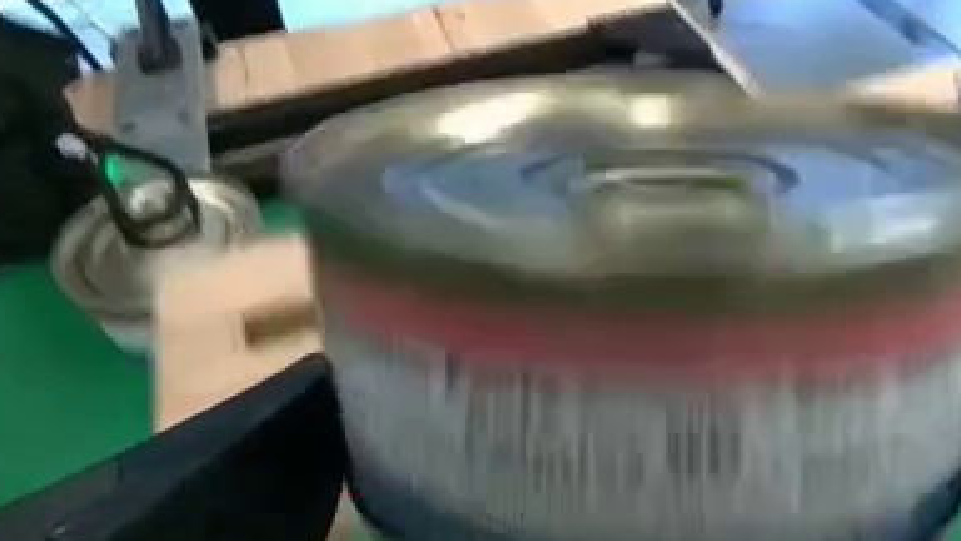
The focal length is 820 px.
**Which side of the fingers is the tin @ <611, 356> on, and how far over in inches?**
left: 0.3

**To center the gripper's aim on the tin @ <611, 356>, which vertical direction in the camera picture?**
up

